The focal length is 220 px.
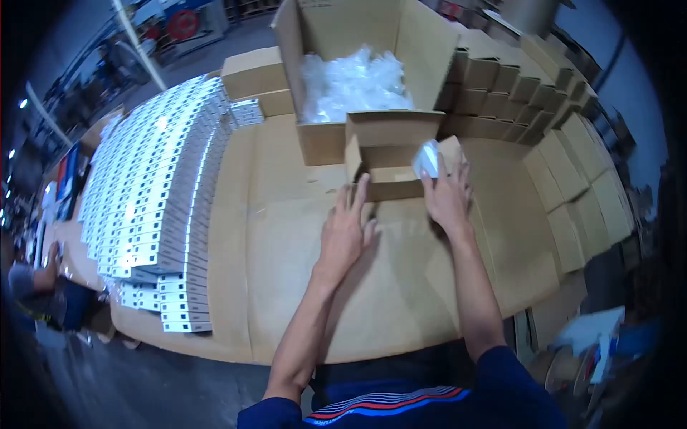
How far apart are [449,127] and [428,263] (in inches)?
14.90

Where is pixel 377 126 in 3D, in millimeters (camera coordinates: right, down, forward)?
(80, -180, 420)

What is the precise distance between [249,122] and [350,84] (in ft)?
1.09

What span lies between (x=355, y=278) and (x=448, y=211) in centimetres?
23.3

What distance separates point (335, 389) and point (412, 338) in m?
0.21

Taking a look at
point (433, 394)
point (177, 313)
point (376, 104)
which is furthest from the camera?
point (376, 104)

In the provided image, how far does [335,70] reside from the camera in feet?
1.62

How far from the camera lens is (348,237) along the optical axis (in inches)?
14.31

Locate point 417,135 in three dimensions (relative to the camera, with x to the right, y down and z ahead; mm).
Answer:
(180, -180, 452)

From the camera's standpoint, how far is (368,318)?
41.5 cm

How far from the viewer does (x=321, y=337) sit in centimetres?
33.9

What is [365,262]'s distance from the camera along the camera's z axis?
465 mm

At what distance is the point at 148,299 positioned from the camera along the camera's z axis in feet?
1.10

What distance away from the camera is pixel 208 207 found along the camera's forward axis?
1.664ft

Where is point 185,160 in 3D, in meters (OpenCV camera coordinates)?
(-0.348, -0.123, 0.403)

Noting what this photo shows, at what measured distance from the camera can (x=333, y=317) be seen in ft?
1.37

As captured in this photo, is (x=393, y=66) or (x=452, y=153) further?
(x=393, y=66)

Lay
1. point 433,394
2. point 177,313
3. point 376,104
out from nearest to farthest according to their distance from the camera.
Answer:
point 433,394 < point 177,313 < point 376,104

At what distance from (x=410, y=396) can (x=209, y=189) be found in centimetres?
64.9

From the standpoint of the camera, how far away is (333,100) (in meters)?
0.46

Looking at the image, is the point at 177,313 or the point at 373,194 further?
the point at 373,194

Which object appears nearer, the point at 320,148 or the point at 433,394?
the point at 433,394

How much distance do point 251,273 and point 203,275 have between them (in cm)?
12.8
